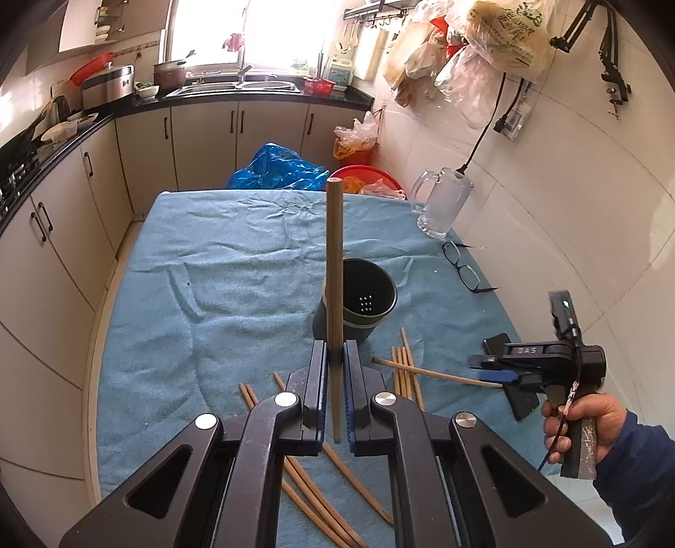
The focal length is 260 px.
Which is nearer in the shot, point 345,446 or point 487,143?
point 345,446

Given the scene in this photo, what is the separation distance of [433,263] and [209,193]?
1.627 feet

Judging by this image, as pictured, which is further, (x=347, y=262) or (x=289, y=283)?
(x=289, y=283)

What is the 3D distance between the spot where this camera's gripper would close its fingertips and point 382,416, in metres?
0.060

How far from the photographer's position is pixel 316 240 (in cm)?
46.3

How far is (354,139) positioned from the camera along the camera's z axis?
110.1cm

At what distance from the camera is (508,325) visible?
440mm

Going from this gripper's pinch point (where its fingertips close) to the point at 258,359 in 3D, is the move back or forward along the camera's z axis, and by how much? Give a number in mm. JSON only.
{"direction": "forward", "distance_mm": 168}

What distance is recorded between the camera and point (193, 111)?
0.959 meters

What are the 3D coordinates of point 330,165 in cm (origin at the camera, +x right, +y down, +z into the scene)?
(-3.1, -69.3, 144.3)

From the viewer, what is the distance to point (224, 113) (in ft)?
3.373

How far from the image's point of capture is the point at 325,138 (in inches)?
51.11

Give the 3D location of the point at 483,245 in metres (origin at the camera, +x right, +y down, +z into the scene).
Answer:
(0.425, -0.103, 0.655)

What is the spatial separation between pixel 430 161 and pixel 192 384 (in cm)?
95.4

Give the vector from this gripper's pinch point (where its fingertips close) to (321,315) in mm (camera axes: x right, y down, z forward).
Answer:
(-17, 6, 173)

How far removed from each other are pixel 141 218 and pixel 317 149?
1217 millimetres

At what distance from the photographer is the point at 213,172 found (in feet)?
4.156

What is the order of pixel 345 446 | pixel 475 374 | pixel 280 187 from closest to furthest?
pixel 345 446 < pixel 475 374 < pixel 280 187

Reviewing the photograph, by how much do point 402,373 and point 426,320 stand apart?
11.1 cm

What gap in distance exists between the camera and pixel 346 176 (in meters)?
0.948

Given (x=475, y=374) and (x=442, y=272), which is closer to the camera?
(x=475, y=374)

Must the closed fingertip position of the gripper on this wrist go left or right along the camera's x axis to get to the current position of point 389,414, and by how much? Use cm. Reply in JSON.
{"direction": "right", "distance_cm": 1.7}

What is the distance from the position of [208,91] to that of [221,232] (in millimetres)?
1188

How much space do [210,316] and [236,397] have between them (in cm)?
11.7

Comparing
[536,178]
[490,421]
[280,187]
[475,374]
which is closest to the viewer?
[490,421]

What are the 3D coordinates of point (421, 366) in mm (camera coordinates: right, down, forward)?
(122, 122, 343)

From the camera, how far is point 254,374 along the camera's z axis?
0.284 metres
